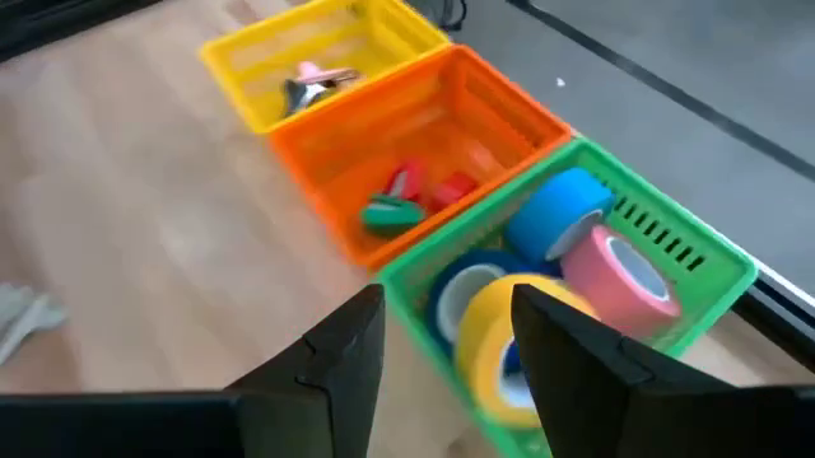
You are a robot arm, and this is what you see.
**I'm trying to tell which is farther from the camera, the blue roll seen at (558, 209) or the orange basket seen at (502, 108).**
the orange basket

**Which of the green basket seen at (694, 260) and the yellow roll seen at (490, 337) is at the front, depth-wise?**
the yellow roll

**please estimate depth for the pink roll seen at (616, 283)**
19.7 centimetres

**The blue roll seen at (558, 209) — real length?**
5.7 centimetres

